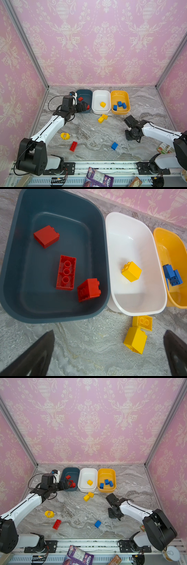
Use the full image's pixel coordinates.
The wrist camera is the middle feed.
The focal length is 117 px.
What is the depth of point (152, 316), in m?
0.34
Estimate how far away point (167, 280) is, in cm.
38.3
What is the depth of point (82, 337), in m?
0.23
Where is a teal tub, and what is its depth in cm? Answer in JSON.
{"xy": [51, 222], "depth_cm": 27.9}
